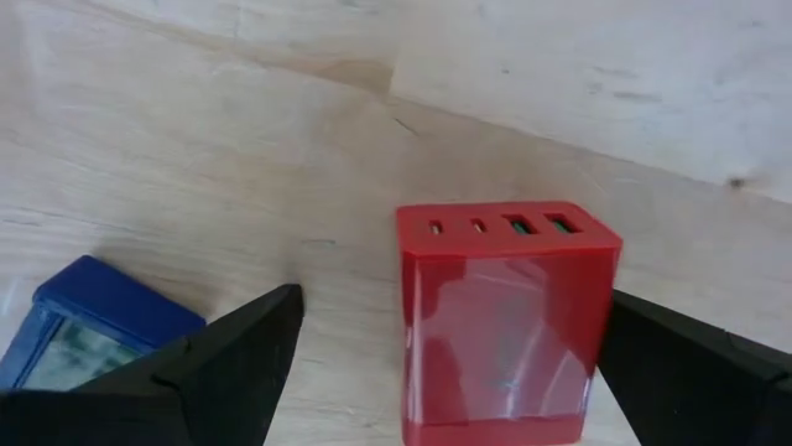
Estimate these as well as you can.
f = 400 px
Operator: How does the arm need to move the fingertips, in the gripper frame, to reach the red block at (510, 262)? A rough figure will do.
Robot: Right: 1 centimetre / up: 3 centimetres / back: 3 centimetres
